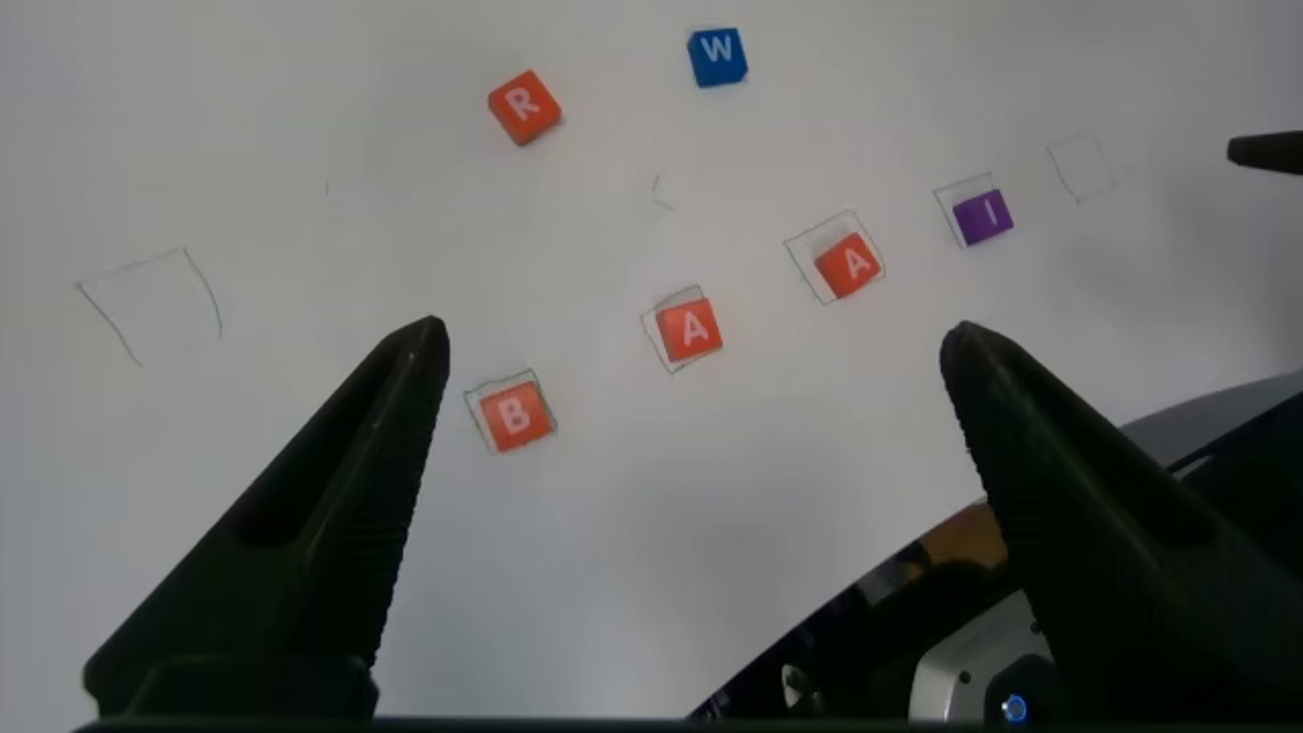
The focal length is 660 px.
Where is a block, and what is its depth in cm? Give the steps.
Pixel: (526, 110)
Opposite edges: (507, 81), (540, 130)
Apparent span = sqrt((540 - 507)^2 + (130 - 81)^2) = 59 px
Actual span ≈ 3.2 cm
Distance = focal length * actual span / apparent span = 660 * 3.2 / 59 = 35.8 cm
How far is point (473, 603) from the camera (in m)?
0.345
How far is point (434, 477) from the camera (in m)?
0.348
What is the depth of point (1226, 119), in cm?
53.3
